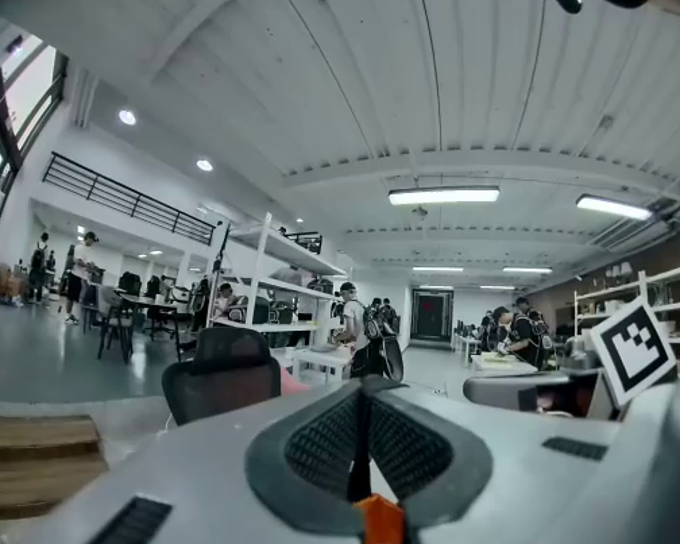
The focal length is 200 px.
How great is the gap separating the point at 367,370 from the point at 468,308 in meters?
4.79

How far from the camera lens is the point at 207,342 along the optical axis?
0.68 metres

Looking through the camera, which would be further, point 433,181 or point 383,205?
point 383,205

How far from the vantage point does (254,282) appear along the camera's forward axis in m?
1.62

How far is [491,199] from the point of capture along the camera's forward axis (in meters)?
1.77

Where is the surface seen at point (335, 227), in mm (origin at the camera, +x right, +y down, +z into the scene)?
(-97, -881, 3981)

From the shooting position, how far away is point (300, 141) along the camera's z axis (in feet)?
6.49

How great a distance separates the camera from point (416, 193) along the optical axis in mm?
2015

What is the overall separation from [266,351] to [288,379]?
3.048 feet

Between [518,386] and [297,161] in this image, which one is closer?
[518,386]

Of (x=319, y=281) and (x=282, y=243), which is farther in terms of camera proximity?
(x=319, y=281)

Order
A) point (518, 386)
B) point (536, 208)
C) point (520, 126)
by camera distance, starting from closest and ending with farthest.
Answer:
point (518, 386)
point (520, 126)
point (536, 208)

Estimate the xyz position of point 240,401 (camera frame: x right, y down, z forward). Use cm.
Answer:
(-42.4, 53.7, 72.6)

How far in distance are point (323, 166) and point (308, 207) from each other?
3.038ft

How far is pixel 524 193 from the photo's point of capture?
6.503 feet

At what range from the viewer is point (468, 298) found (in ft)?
17.11

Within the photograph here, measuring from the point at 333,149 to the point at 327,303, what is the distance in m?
2.42

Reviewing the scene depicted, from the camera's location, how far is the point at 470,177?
6.701ft

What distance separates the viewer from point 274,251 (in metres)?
2.43

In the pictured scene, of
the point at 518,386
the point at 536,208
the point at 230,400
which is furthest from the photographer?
the point at 536,208

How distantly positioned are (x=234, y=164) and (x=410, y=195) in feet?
6.47

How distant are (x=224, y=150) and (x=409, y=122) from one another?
1859mm

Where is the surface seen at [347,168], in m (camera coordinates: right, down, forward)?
(0.074, -1.197, 2.209)
